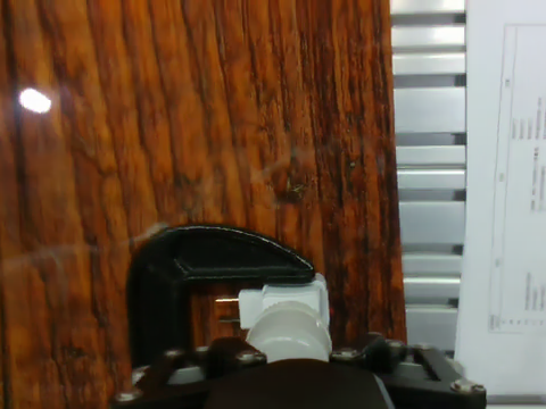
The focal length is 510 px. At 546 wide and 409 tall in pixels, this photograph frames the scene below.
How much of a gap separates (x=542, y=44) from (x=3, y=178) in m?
0.387

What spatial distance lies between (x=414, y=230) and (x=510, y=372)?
126 millimetres

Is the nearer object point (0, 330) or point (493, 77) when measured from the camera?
point (493, 77)

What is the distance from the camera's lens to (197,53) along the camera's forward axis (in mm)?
359

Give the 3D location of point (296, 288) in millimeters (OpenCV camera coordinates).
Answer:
(16, 57, 347)

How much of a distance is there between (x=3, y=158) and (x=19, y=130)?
0.024 meters

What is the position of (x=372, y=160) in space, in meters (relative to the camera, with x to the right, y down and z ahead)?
(0.070, -0.031, 0.355)

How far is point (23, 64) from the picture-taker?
0.374 m

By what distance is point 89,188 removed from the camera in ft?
1.255

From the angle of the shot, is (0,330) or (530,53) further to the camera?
(0,330)

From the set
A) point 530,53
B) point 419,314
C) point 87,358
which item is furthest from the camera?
point 87,358

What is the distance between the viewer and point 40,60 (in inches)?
14.68

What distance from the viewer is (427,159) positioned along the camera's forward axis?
1.153 ft

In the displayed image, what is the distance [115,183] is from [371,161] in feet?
0.604

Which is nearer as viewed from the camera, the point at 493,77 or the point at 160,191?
the point at 493,77

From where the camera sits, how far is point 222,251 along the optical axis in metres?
0.363

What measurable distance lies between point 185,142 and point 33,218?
0.127m

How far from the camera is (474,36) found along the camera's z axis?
0.335 meters

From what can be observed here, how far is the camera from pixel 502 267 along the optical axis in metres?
0.354

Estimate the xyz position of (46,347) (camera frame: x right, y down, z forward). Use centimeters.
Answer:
(-17.1, 10.8, 40.4)

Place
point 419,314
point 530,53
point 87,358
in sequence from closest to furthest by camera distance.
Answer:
point 530,53, point 419,314, point 87,358

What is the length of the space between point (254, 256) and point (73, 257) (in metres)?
0.137

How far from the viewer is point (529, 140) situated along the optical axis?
0.340 m
